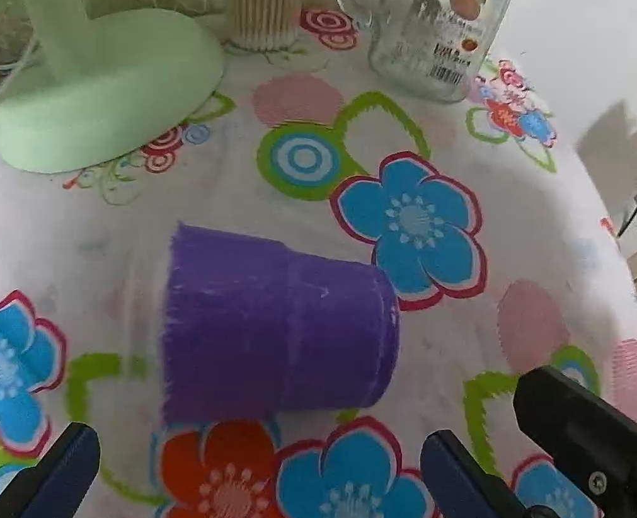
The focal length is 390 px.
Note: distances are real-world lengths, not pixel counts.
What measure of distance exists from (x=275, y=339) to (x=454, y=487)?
6.5 centimetres

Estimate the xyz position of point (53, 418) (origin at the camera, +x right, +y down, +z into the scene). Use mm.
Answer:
(-116, 68, 130)

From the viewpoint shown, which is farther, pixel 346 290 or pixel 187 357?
pixel 346 290

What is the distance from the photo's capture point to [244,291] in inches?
4.03

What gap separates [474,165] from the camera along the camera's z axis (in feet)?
0.748

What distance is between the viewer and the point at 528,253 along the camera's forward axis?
0.204 meters

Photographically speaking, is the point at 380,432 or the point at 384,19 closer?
the point at 380,432

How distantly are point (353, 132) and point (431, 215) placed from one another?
0.069m

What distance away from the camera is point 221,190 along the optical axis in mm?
194

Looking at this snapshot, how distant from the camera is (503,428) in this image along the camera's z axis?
0.157 m

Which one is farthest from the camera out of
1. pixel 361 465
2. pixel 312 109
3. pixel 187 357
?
pixel 312 109

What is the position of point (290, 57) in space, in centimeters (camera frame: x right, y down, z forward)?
(-1.5, -14.9, 25.6)

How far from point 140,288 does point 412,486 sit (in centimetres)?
15.1

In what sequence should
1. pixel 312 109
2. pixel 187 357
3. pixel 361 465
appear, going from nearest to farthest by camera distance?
1. pixel 187 357
2. pixel 361 465
3. pixel 312 109

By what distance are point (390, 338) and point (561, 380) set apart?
2.16 inches

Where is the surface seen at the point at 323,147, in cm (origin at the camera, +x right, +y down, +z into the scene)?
(0.4, -6.4, 21.6)

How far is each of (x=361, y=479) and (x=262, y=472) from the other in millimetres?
41

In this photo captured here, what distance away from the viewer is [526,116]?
0.268 meters

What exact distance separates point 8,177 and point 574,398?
29.4 centimetres

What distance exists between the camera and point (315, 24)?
0.937ft

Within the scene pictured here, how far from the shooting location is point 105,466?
0.414 feet

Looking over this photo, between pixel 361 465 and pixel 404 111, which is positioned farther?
pixel 404 111

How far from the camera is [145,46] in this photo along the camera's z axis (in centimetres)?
21.6
